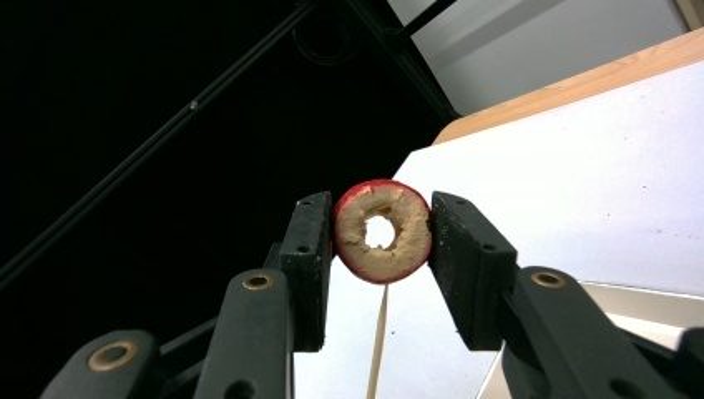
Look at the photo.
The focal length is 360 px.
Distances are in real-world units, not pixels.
Prompt: Distance, the spot at (x=316, y=373) to the spot at (x=583, y=241)? No need to be exact.
Response: about 26 cm

Prompt: The spot at (x=660, y=243) from the spot at (x=640, y=153), distance? No need to be exact.
Response: about 9 cm

Prompt: Need depth of the spot at (x=660, y=243) from the camera. No need to be exact.
Response: about 21 cm

Prompt: the spot at (x=633, y=83) further than 17 cm from cam
Response: yes

Prompt: Find the depth of the spot at (x=583, y=241). No need to be exact.
Response: about 24 cm

Prompt: Give me the difference in range between the spot at (x=261, y=50) and the spot at (x=640, y=153), the first being farther. No need to be exact.
Response: about 94 cm

